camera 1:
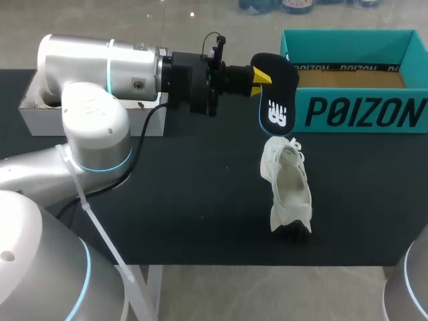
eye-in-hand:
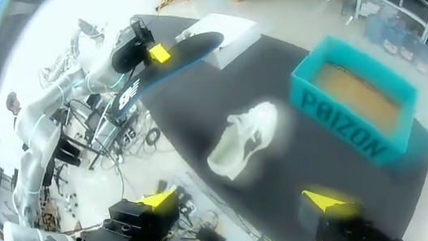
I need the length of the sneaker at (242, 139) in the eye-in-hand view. About 270 mm.
